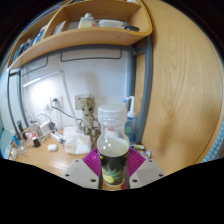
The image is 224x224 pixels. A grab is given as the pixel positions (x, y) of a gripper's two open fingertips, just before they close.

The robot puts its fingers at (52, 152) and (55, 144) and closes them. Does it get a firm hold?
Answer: Yes

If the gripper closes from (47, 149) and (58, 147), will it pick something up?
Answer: Yes

